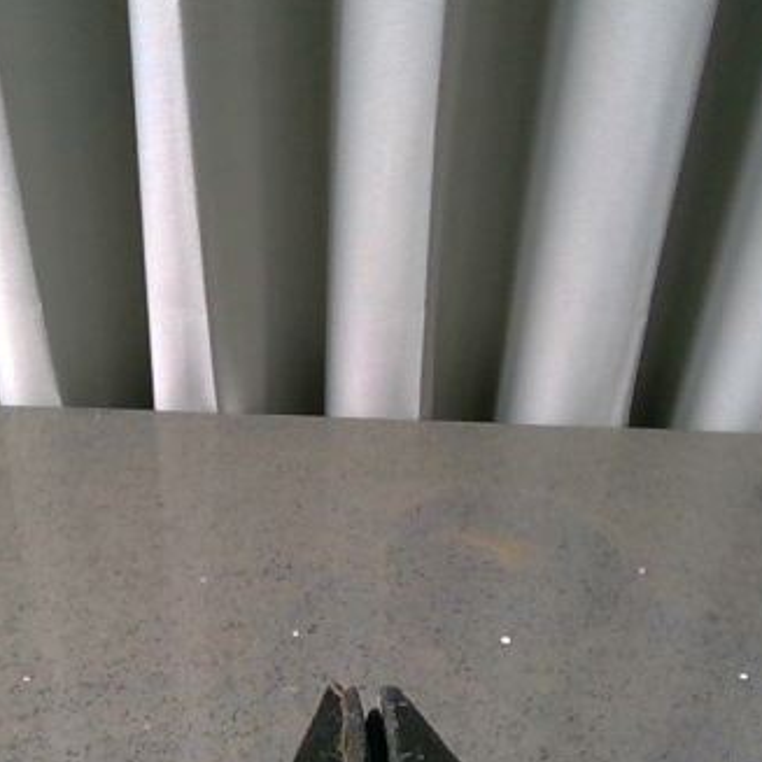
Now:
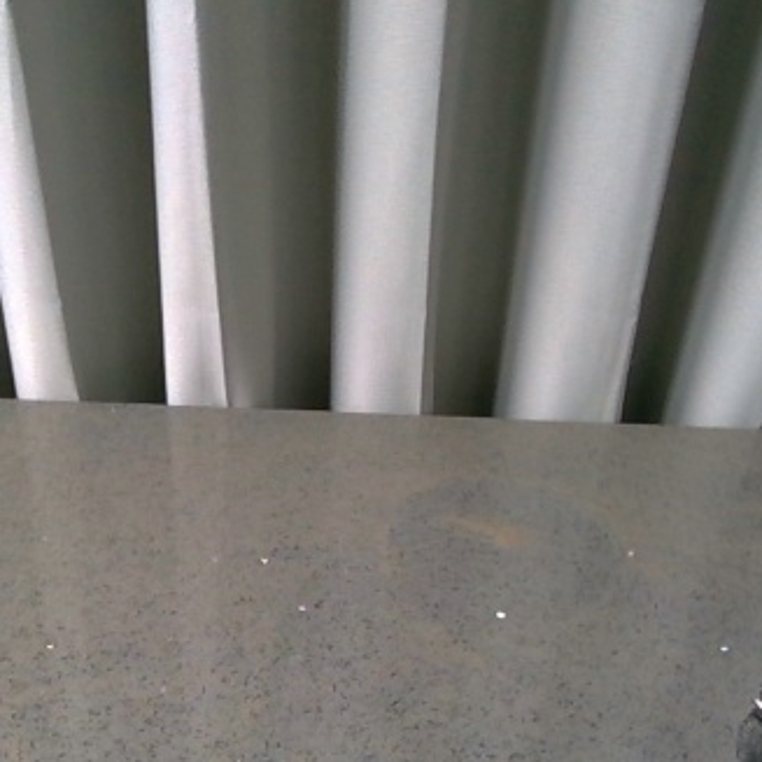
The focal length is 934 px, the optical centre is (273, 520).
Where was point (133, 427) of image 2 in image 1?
[118, 435]
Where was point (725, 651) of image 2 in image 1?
[744, 679]
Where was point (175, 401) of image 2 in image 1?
[163, 407]
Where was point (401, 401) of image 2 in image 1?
[399, 405]
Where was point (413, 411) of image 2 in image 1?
[412, 415]
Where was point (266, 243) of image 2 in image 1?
[257, 242]
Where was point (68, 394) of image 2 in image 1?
[51, 400]
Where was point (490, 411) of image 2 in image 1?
[492, 415]
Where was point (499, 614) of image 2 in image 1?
[504, 638]
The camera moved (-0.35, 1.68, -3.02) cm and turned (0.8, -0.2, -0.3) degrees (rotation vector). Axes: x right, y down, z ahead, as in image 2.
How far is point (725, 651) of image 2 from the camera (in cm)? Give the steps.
In image 1: (744, 679)
Lens distortion: small
Without the rotation = (744, 679) rotated by (-0.8, 0.2, 0.3) degrees = (748, 695)
Shift in y = 695 − 651 = 44 px
Pixels from centre = 695 − 520 = 175 px
Depth = (focal length × move down − pixels from centre × move ahead) ÷ shift = (934 × 1.68 − 175 × (-3.02)) ÷ 44 = (1569.12 − (-528.5)) ÷ 44 = 2097.62 ÷ 44 = 47.7 cm
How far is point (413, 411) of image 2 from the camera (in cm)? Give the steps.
In image 1: (412, 415)
Lens distortion: small
Without the rotation = (412, 415) rotated by (-0.8, 0.2, 0.3) degrees = (416, 429)
Shift in y = 429 − 411 = 18 px
Pixels from centre = 429 − 520 = -91 px
Depth = (focal length × move down − pixels from centre × move ahead) ÷ shift = (934 × 1.68 − (-91) × (-3.02)) ÷ 18 = (1569.12 − 274.82) ÷ 18 = 1294.3 ÷ 18 = 71.9 cm
